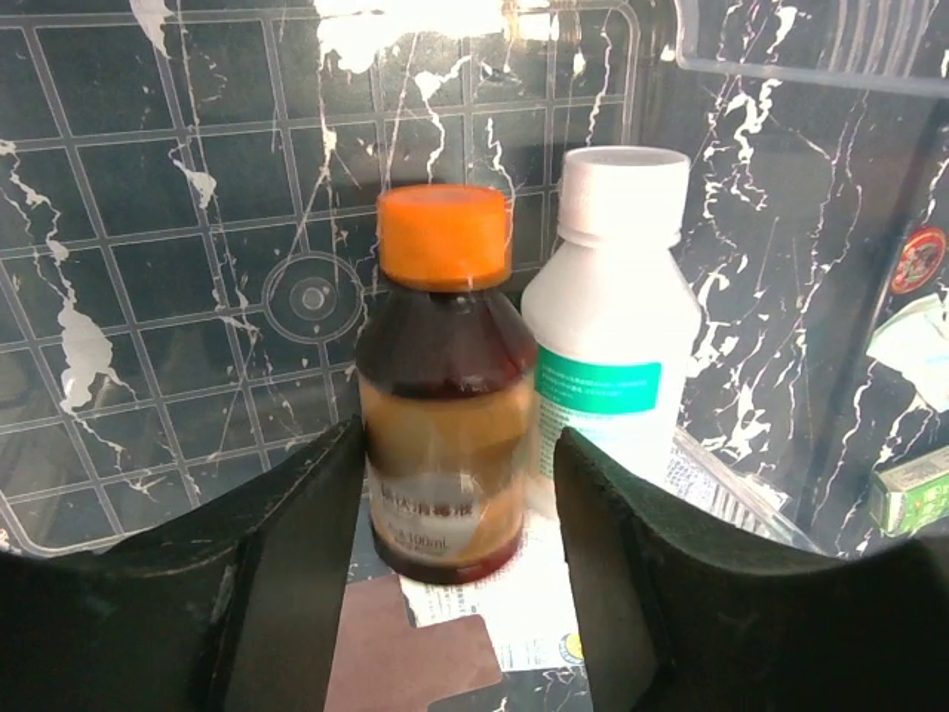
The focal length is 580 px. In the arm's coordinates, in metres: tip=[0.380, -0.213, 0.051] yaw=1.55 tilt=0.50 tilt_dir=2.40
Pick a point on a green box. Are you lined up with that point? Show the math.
Green box: pixel (911, 493)
Where the gripper would land: (456, 434)
Error right in the image: about 0.224 m
Error up in the image: about -0.094 m
Image right, in the arm's axes = (cos(yaw), sin(yaw)) = (cos(1.55), sin(1.55)) = (0.021, 1.000)
Image up, in the arm's axes = (-sin(yaw), cos(yaw)) = (-1.000, 0.021)
Move = error right * image right + error up * image up = 0.224 * (0.021, 1.000) + (-0.094) * (-1.000, 0.021) = (0.099, 0.222) m
Target = tip + move = (0.380, -0.213) + (0.099, 0.222) = (0.479, 0.009) m
Length of the move = sqrt(0.099^2 + 0.222^2) = 0.243 m
Lined up (within 0.02 m)? 0.243 >= 0.02, so no
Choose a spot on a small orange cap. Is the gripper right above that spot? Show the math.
Small orange cap: pixel (442, 233)
Where the gripper would land: (456, 434)
Error right in the image: about -0.005 m
Error up in the image: about 0.056 m
Image right, in the arm's axes = (cos(yaw), sin(yaw)) = (cos(1.55), sin(1.55)) = (0.021, 1.000)
Image up, in the arm's axes = (-sin(yaw), cos(yaw)) = (-1.000, 0.021)
Move = error right * image right + error up * image up = -0.005 * (0.021, 1.000) + 0.056 * (-1.000, 0.021) = (-0.056, -0.004) m
Target = tip + move = (0.380, -0.213) + (-0.056, -0.004) = (0.324, -0.217) m
Length of the move = sqrt((-0.056)^2 + (-0.004)^2) = 0.056 m
Lined up (within 0.02 m)? 0.056 >= 0.02, so no
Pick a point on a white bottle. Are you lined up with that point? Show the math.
White bottle: pixel (611, 310)
Where the gripper would land: (456, 434)
Error right in the image: about 0.034 m
Error up in the image: about 0.034 m
Image right, in the arm's axes = (cos(yaw), sin(yaw)) = (cos(1.55), sin(1.55)) = (0.021, 1.000)
Image up, in the arm's axes = (-sin(yaw), cos(yaw)) = (-1.000, 0.021)
Move = error right * image right + error up * image up = 0.034 * (0.021, 1.000) + 0.034 * (-1.000, 0.021) = (-0.033, 0.035) m
Target = tip + move = (0.380, -0.213) + (-0.033, 0.035) = (0.347, -0.178) m
Length of the move = sqrt((-0.033)^2 + 0.035^2) = 0.048 m
Lined up (within 0.02 m)? 0.048 >= 0.02, so no
